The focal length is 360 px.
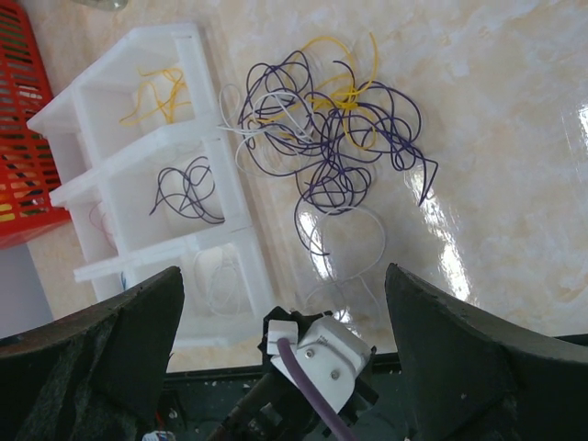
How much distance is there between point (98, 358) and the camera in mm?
81

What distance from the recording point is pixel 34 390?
0.060 m

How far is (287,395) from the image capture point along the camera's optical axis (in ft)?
0.908

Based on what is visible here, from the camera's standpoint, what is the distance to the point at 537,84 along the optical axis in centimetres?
27.9

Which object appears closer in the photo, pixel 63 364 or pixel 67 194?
pixel 63 364

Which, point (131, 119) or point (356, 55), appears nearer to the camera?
point (356, 55)

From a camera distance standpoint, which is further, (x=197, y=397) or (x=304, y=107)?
(x=197, y=397)

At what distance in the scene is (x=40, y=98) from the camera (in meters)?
0.604

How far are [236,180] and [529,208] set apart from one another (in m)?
0.289

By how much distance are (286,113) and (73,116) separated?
350 millimetres

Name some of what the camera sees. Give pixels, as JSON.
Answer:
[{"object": "white strand", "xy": [381, 237]}]

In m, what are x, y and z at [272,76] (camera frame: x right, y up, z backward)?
(-0.024, 0.163, -0.398)

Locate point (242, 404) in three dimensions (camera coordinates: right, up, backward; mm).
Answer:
(-41, -143, -282)

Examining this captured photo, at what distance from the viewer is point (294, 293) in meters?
0.437

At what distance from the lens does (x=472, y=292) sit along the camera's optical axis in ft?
1.088

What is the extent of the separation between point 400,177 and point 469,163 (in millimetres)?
62

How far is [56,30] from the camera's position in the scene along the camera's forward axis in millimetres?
589

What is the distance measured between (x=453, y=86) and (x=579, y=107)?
9.2 cm
